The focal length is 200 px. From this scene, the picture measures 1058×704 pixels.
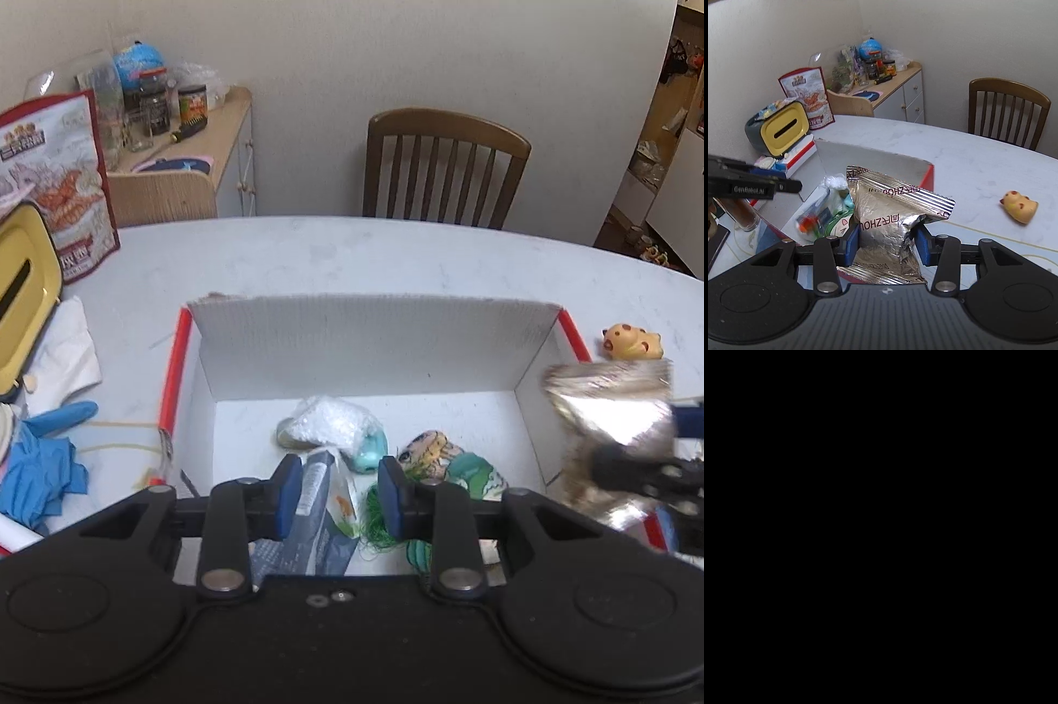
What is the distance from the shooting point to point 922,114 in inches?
48.39

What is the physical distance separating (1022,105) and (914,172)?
89.2 centimetres

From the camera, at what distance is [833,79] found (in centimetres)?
80.8

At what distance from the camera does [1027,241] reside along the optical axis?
0.294 m

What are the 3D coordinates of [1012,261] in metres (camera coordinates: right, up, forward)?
(0.054, -0.036, 0.066)

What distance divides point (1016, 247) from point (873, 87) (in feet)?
2.701

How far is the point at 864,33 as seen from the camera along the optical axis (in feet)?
3.298

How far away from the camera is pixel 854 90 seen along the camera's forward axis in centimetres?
86.6

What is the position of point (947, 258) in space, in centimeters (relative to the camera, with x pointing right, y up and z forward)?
(2.6, -3.4, 7.4)

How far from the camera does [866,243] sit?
120 millimetres

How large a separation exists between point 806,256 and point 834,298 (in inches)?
1.56

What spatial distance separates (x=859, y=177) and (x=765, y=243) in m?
0.372

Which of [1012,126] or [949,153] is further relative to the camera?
[1012,126]

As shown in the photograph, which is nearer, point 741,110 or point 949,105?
point 741,110

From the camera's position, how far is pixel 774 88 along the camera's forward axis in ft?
2.147

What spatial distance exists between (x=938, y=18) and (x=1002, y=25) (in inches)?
13.30

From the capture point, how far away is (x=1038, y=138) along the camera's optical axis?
2.730ft

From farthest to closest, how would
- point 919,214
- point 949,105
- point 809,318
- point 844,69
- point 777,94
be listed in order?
point 949,105
point 844,69
point 777,94
point 919,214
point 809,318

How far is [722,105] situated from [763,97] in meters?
0.172

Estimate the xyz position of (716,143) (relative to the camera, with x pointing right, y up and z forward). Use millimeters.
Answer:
(-561, 110, 502)

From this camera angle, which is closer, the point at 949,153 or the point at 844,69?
the point at 949,153

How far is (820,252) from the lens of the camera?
3.11 inches

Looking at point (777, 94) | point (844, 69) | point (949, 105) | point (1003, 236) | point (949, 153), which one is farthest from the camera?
point (949, 105)
